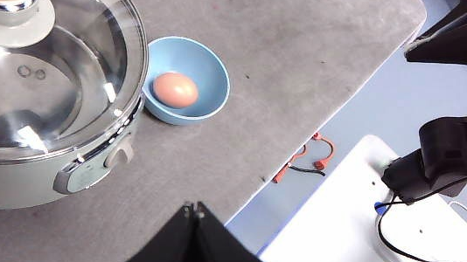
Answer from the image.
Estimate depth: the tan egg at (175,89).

The tan egg at (175,89) sits about 50.0 centimeters away.

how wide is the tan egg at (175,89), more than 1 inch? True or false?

True.

